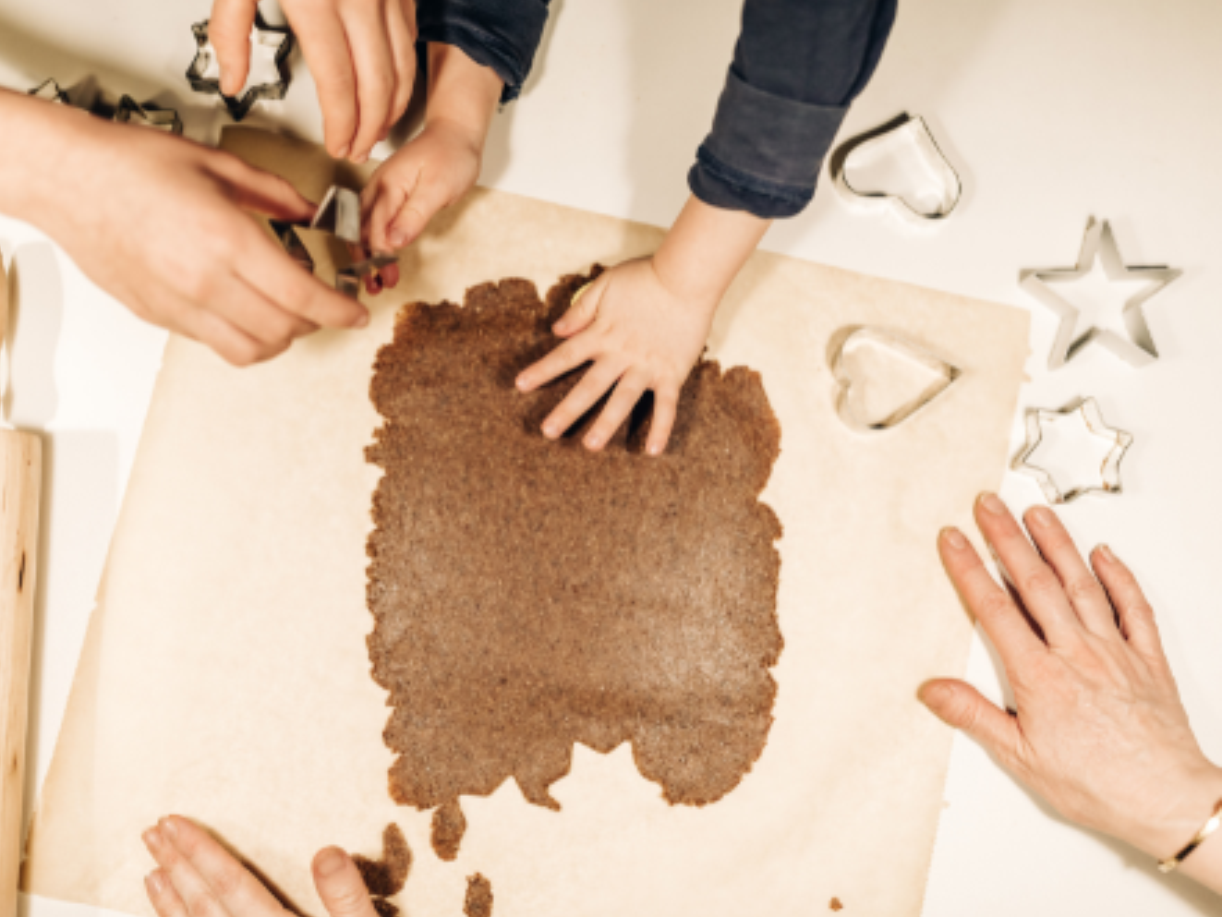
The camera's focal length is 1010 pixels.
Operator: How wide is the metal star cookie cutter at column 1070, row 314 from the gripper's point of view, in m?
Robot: 0.067m
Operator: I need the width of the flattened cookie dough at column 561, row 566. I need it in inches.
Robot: 7.6in
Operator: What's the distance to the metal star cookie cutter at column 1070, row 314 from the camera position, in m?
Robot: 0.451m
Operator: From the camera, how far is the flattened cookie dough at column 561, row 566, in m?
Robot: 0.436m
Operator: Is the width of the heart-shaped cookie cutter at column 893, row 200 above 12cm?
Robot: nope
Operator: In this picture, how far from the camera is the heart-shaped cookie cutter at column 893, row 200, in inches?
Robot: 17.8in
